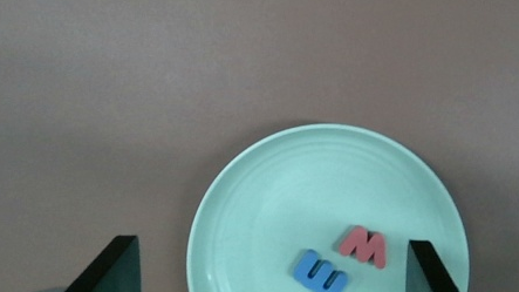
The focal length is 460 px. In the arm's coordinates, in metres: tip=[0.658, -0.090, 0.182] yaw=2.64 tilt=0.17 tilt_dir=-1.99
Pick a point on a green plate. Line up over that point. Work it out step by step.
Green plate: pixel (294, 191)
Spot straight below the gripper: (293, 192)
Gap right in the picture ≈ 0.002 m
Gap up in the picture ≈ 0.001 m
Picture right, in the arm's axes = (cos(yaw), sin(yaw)) = (cos(2.64), sin(2.64)) = (-0.877, 0.481)
Picture up, in the arm's axes = (-sin(yaw), cos(yaw)) = (-0.481, -0.877)
Move = gap right × picture right + gap up × picture up = 0.002 × (-0.877, 0.481) + 0.001 × (-0.481, -0.877) = (-0.002, 0.000) m
Target = tip + move = (0.658, -0.090) + (-0.002, 0.000) = (0.656, -0.090) m
Length of the move = √((-0.002)² + 0.000²) = 0.002 m
Lined up before the move (within 0.02 m)? 0.002 < 0.02, so yes
